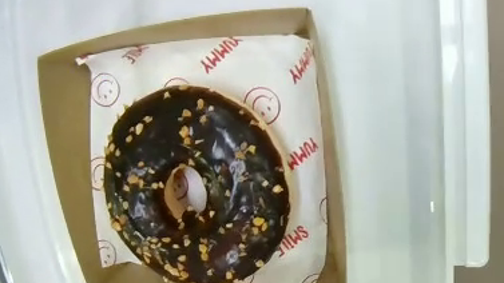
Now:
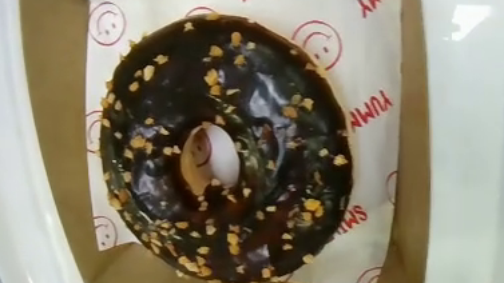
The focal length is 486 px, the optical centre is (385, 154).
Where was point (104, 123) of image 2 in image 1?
[107, 165]
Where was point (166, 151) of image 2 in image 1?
[153, 186]
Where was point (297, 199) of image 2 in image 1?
[247, 218]
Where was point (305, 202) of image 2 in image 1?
[253, 219]
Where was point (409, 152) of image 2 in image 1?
[332, 182]
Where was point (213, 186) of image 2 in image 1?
[188, 211]
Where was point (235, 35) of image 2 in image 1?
[200, 101]
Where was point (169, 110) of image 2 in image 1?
[155, 155]
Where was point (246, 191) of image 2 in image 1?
[211, 213]
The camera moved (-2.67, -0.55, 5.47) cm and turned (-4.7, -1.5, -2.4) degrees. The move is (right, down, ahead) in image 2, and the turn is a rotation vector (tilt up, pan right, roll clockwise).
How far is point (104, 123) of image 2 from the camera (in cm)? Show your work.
Match in image 1: (107, 165)
Lens distortion: too large to triangulate
Estimated depth ≈ 14.6 cm
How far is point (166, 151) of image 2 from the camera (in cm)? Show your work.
Match in image 1: (153, 186)
Lens distortion: too large to triangulate
Estimated depth ≈ 14.8 cm
